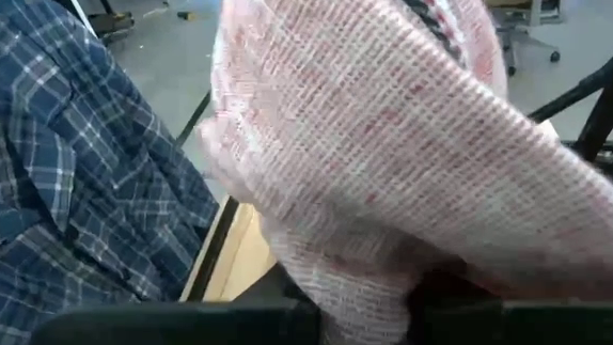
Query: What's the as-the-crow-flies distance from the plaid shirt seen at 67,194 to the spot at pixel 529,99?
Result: about 101.7in
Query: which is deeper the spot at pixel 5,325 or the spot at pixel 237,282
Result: the spot at pixel 237,282
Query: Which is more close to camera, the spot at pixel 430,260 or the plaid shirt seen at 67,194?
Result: the spot at pixel 430,260
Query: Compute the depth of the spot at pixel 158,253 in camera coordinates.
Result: about 23.5in
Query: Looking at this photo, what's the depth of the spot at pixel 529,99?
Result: about 88.0in
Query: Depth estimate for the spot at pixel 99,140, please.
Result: about 18.7in
